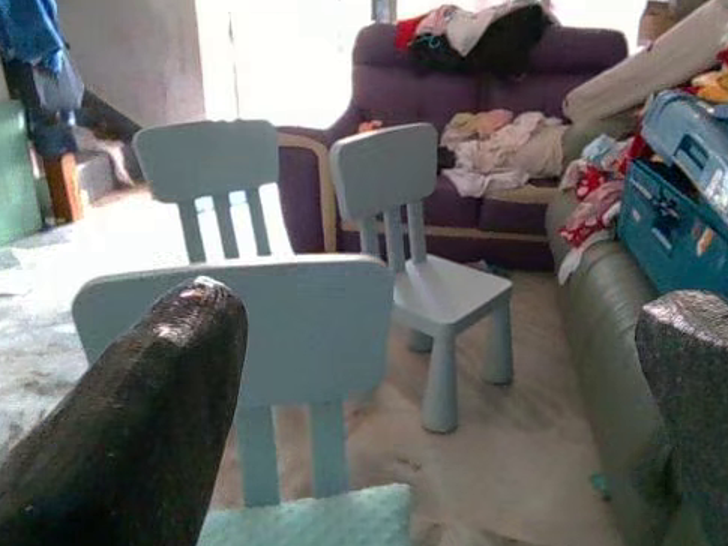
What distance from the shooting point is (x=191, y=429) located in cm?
7.7

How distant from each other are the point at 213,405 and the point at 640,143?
4.113 ft

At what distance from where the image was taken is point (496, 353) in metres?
1.397

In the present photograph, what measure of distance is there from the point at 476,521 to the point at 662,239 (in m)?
0.567

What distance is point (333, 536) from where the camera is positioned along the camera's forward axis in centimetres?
63.6

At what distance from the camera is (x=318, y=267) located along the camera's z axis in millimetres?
653

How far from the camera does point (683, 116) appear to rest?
0.979 metres

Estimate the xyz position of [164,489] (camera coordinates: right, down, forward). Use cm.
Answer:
(-2.2, 2.4, 6.9)

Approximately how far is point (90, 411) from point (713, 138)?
976mm

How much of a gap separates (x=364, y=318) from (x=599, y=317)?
548 mm

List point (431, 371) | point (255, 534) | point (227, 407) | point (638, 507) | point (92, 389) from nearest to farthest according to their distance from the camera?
1. point (92, 389)
2. point (227, 407)
3. point (255, 534)
4. point (638, 507)
5. point (431, 371)

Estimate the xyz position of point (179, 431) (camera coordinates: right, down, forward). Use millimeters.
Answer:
(-21, 18, 73)

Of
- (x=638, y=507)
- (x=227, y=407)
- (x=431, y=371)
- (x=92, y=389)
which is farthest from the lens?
(x=431, y=371)

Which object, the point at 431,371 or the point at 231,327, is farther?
the point at 431,371

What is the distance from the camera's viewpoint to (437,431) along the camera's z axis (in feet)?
4.170

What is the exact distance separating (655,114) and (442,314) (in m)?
0.542

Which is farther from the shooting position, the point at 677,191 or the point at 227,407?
the point at 677,191

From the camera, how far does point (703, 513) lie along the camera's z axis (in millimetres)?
84

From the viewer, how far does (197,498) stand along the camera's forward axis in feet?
0.265

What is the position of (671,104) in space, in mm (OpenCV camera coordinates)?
(539, -296, 1047)

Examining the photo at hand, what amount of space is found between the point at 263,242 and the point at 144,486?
56.21 inches

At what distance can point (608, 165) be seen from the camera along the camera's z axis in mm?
1302

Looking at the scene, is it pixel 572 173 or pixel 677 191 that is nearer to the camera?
pixel 677 191
